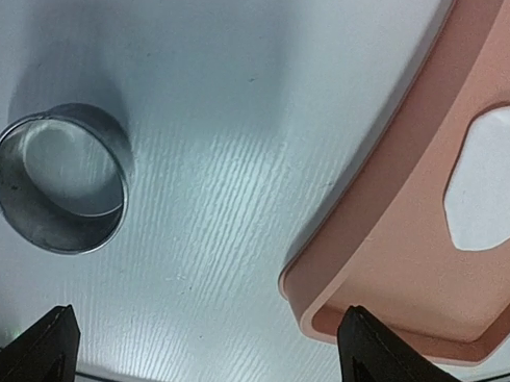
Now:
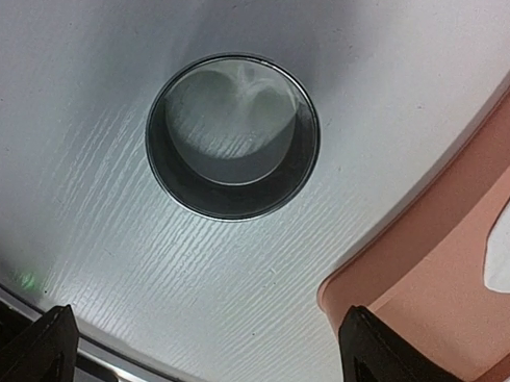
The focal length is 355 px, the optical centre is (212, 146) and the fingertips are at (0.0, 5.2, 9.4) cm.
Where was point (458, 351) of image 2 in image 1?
[447, 316]
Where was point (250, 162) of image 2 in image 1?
[106, 191]
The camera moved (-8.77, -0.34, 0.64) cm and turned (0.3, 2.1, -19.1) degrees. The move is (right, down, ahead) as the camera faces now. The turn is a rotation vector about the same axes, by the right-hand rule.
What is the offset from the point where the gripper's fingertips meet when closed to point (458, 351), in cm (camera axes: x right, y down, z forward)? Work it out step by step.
Match in image 1: (447, 316)
Lens distortion: too large to triangulate
Depth ~ 20.4 cm
Right of the camera ~ 19.7 cm
Down from the camera ~ 16.4 cm
Offset = (right, down, depth) - fingertips = (19.7, 16.4, 20.4) - (0.0, 5.2, 9.4) = (19.7, 11.2, 11.0) cm
Between the fingers? no
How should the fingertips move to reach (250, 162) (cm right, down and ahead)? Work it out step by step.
Match in image 1: (106, 191)
Lens distortion: small
Corrected for the turn = (106, 191) rotated by (-0.3, -2.1, 19.1) degrees = (82, 154)
Disparity in x = 82 - 250 = -168 px
Pixels from centre = 82 - 212 = -130 px
Depth = (focal length * move right - pixels from centre * move ahead) / disparity = (355 * (-8.77) - (-130) * 0.64) / (-168) = (-3113.35 - (-83.2)) / (-168) = -3030.15 / (-168) = 18.0 cm
Right of the camera = (x - centre x) * depth / focal length = (250 - 212) * 18.0 / 355 = 1.9 cm
Down from the camera = (y - centre y) * depth / focal length = (162 - 146) * 18.0 / 355 = 0.8 cm
Offset = (right, down, depth) - fingertips = (1.9, 0.8, 18.0) - (0.0, 5.2, 9.4) = (1.9, -4.4, 8.6) cm
Between the fingers? no
